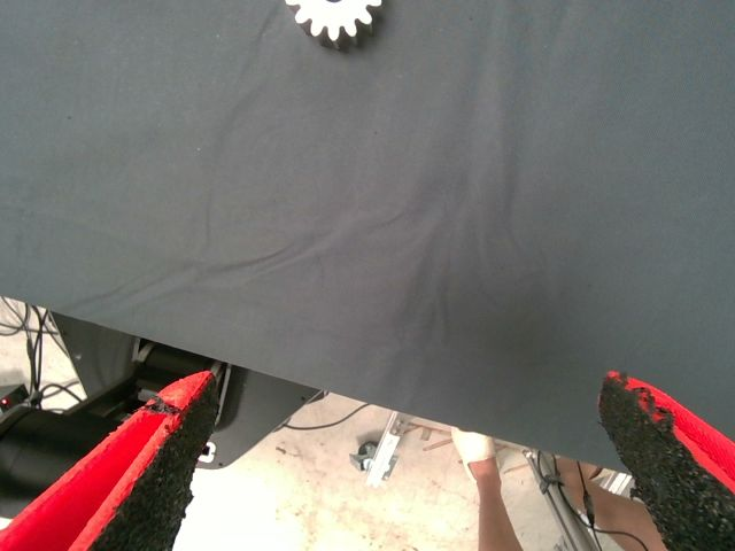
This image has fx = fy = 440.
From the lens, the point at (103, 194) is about 291 mm away.
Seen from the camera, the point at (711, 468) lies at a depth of 68 mm.
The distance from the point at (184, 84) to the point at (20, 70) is 102 mm.
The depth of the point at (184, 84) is 271 mm.
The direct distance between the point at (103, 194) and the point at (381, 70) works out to 199 mm.
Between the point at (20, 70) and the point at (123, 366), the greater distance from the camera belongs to the point at (123, 366).
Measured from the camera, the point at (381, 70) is 267 mm away.
